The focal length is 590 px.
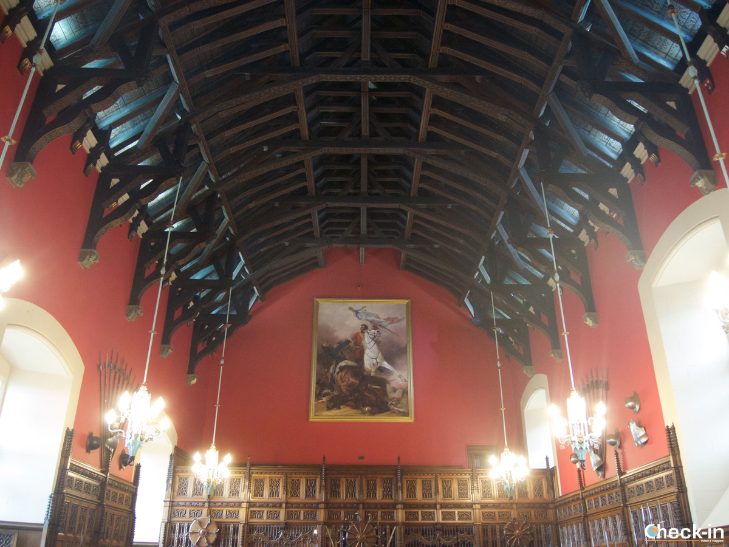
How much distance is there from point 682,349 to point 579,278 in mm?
2453

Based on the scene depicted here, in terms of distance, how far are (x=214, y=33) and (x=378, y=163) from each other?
14.8ft

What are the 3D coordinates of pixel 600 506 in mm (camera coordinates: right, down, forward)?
(3612, 3566, 9023)

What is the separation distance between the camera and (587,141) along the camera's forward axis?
808 cm

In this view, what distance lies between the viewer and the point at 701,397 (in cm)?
689

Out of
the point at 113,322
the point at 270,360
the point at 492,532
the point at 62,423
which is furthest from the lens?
the point at 270,360

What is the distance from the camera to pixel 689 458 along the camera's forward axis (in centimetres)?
662

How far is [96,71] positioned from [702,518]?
26.5ft

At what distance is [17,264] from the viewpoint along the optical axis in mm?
4043

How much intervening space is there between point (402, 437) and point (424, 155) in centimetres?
649

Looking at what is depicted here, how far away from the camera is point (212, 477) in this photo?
10555mm

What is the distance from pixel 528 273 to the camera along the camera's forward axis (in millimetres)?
10914

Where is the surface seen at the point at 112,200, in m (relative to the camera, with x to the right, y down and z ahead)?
(-3.38, -0.97, 7.89)

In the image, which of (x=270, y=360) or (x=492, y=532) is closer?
(x=492, y=532)

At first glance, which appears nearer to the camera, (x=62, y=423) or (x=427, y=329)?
(x=62, y=423)

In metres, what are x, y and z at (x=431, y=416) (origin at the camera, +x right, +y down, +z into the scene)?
(1.50, 3.23, 13.32)

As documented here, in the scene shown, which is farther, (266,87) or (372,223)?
(372,223)

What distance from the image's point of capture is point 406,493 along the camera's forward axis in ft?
39.0

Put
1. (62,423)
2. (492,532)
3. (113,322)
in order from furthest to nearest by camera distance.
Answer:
(492,532)
(113,322)
(62,423)

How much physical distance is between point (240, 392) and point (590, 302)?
806 cm

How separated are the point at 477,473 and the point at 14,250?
9.28 metres

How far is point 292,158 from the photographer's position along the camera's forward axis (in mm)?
9750

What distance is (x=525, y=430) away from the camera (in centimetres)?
1295
